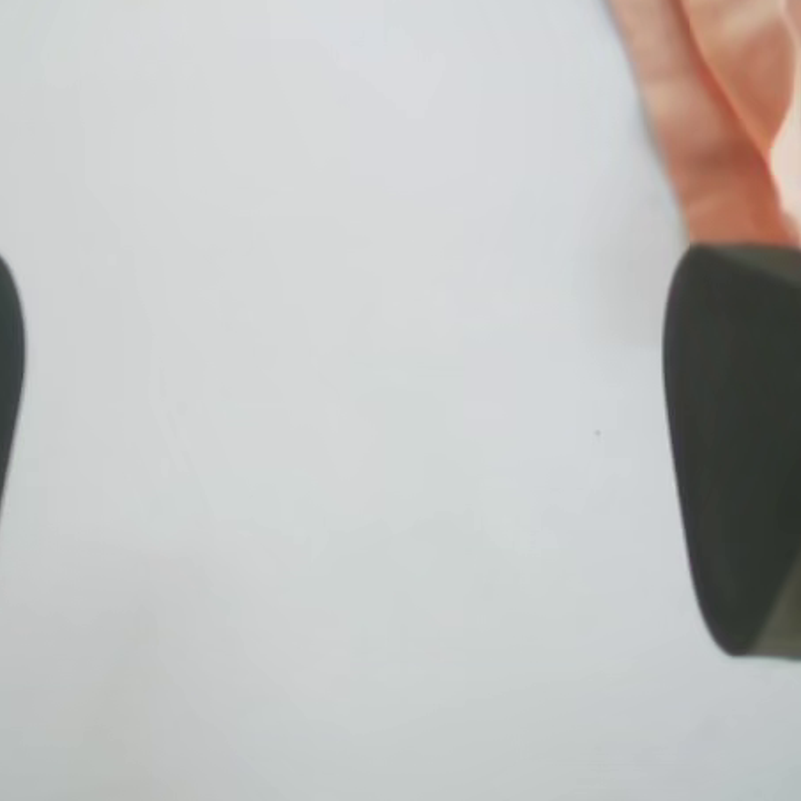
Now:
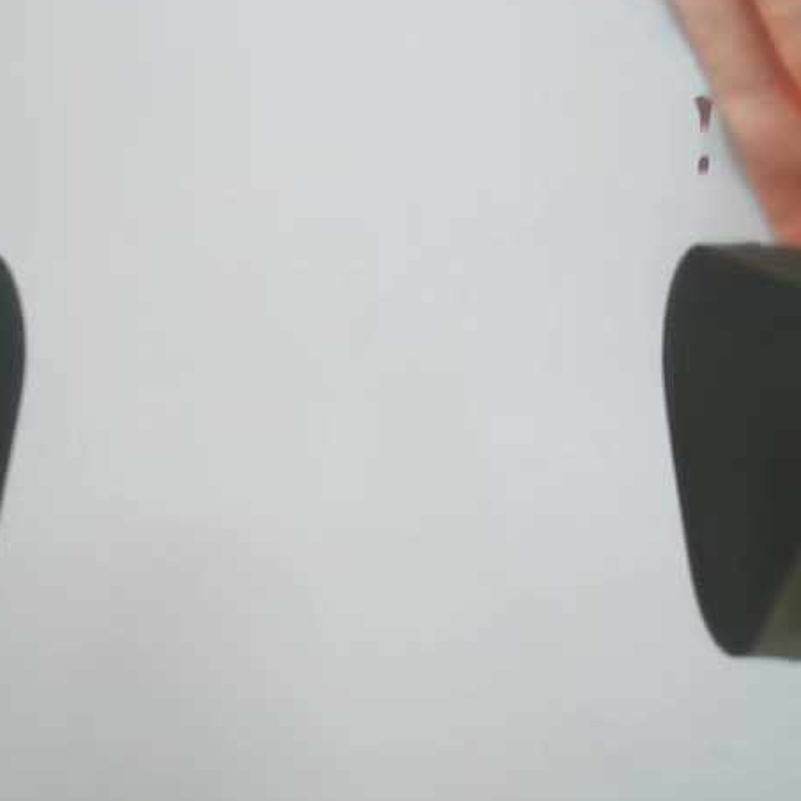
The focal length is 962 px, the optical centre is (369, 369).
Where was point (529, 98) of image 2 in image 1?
[467, 86]
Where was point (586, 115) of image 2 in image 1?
[517, 103]
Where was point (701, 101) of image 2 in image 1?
[629, 92]
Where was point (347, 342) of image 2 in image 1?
[290, 314]
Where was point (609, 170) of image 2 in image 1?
[534, 154]
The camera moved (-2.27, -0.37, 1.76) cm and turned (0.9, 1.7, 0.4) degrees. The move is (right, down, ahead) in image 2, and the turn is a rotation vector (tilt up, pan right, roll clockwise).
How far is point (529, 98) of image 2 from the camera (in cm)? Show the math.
Same point in image 1: (467, 86)
Lens distortion: small
Without the rotation = (467, 86) rotated by (-0.9, -1.7, -0.4) degrees = (436, 102)
Disparity in x = 436 − 529 = -93 px
Pixels from centre = 436 − 369 = 67 px
Depth = (focal length × move right − pixels from centre × move ahead) / disparity = (962 × (-2.27) − 67 × 1.76) / (-93) = (-2183.74 − 117.92) / (-93) = -2301.66 / (-93) = 24.7 cm
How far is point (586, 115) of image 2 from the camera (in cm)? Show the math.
Same point in image 1: (517, 103)
Lens distortion: small
Without the rotation = (517, 103) rotated by (-0.9, -1.7, -0.4) degrees = (486, 119)
Disparity in x = 486 − 586 = -100 px
Pixels from centre = 486 − 369 = 117 px
Depth = (focal length × move right − pixels from centre × move ahead) / disparity = (962 × (-2.27) − 117 × 1.76) / (-100) = (-2183.74 − 205.92) / (-100) = -2389.66 / (-100) = 23.9 cm
